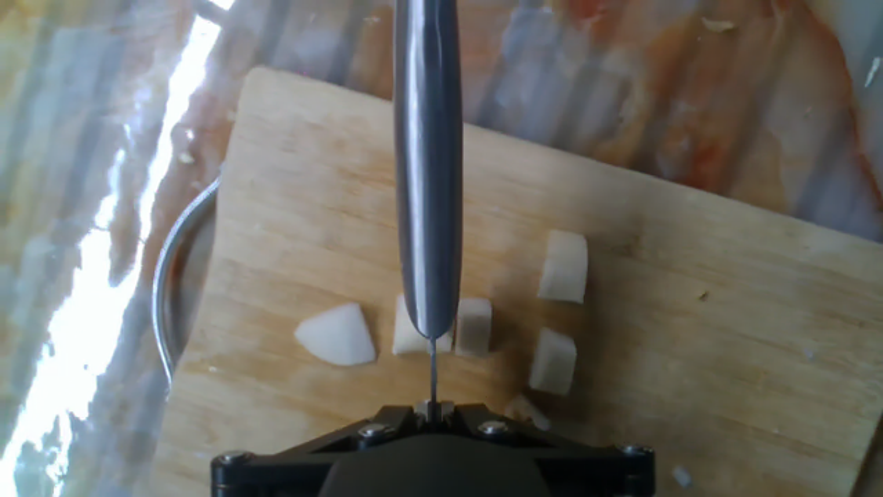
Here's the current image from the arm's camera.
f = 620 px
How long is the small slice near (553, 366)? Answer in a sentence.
In the real world, the longest dimension of the small slice near (553, 366) is about 0.027 metres.
